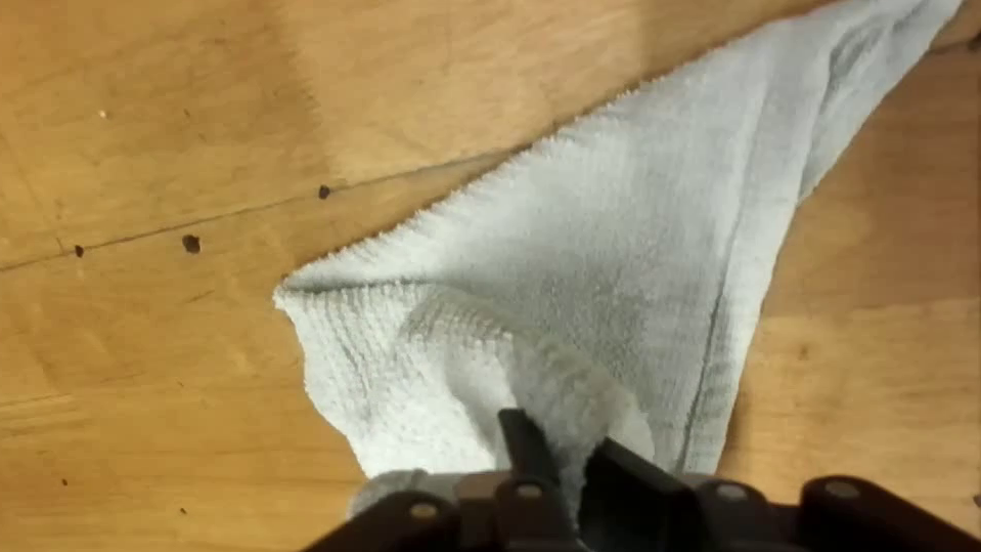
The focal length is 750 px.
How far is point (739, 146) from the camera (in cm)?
22.6
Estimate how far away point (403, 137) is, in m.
0.276
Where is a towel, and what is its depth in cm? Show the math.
Location: (554, 299)
Edges: (593, 111), (735, 394)
Apparent size = √((735 − 593)² + (394 − 111)²) = 317 px
Physical size ≈ 11.1 cm
Distance = focal length × physical size / apparent size = 750 × 11.1 / 317 = 26.3 cm
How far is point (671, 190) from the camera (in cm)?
24.1
